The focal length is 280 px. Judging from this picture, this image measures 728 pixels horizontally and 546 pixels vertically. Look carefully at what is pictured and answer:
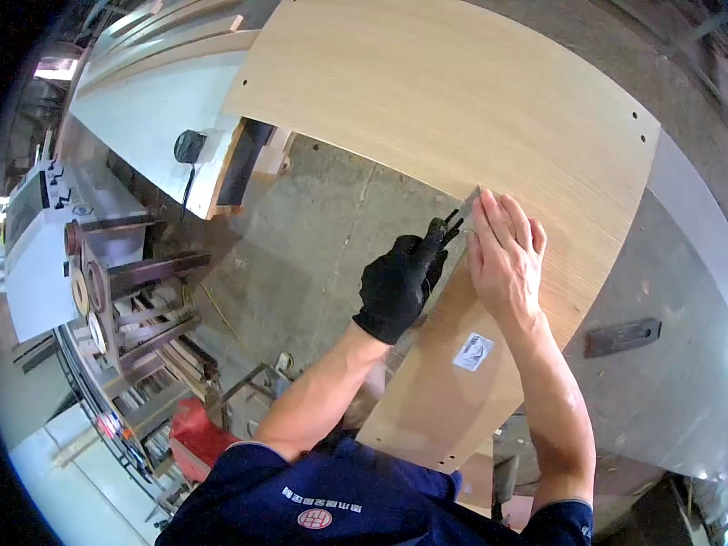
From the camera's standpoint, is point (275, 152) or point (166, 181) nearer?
point (166, 181)

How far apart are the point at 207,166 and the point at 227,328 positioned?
4.516 feet

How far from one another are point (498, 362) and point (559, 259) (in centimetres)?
18.1

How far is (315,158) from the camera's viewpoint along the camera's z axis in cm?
120.0

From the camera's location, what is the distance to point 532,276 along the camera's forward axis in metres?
0.295

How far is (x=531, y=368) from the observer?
0.933 ft

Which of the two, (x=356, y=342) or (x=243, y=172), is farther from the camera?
(x=243, y=172)

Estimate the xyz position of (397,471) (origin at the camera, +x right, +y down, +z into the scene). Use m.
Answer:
(0.051, 0.366, 0.422)

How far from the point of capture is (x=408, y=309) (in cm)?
34.0

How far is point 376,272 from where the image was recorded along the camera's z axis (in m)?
0.359

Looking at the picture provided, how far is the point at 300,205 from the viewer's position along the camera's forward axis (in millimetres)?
1257

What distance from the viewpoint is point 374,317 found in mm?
352

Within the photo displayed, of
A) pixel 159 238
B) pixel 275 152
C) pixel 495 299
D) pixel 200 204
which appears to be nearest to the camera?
pixel 495 299

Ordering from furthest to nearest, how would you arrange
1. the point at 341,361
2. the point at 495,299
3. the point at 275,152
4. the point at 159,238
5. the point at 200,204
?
the point at 159,238 > the point at 275,152 > the point at 200,204 > the point at 341,361 > the point at 495,299

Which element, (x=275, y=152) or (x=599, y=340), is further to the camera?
(x=275, y=152)

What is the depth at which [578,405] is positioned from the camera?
9.48 inches

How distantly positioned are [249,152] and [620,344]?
783 millimetres

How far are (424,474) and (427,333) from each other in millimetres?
307

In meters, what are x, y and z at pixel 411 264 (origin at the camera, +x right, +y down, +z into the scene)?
(0.058, -0.010, 0.339)

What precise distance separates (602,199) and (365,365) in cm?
41.5

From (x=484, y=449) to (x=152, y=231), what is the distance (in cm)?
243.6

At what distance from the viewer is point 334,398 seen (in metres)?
0.344

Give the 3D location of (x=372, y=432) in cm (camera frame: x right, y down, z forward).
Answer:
(0.8, 30.8, 48.1)
